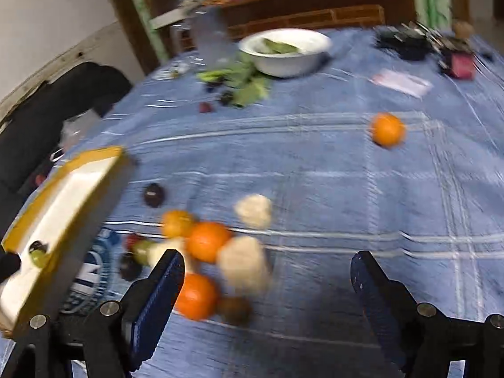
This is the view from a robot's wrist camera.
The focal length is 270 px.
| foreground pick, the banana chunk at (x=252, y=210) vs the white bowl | the banana chunk |
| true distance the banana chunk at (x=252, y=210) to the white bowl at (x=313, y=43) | 0.354 m |
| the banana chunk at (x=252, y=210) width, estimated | 0.033 m |
